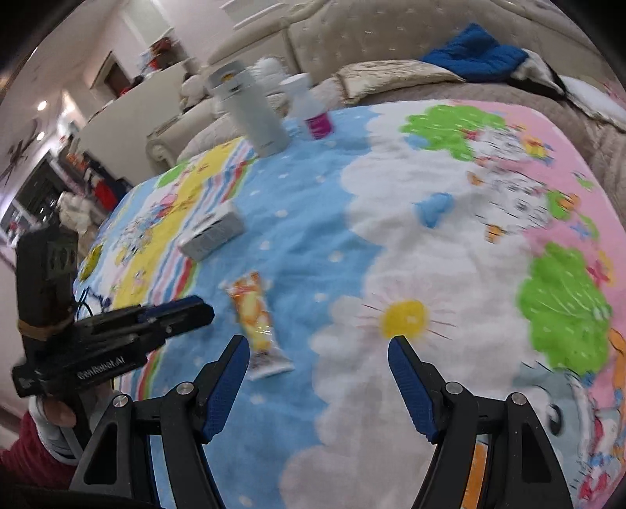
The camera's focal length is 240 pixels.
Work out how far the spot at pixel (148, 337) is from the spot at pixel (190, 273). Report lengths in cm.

Roughly 13.3 cm.

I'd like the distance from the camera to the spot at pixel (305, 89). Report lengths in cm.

Looks like 25.4 cm.

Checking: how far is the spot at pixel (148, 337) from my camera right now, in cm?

Estimated at 12.7 cm.

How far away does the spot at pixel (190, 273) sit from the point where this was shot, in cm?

Roughly 24.8 cm from the viewpoint.

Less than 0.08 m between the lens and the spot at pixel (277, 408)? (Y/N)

N

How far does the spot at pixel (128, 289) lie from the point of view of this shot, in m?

0.295 m.

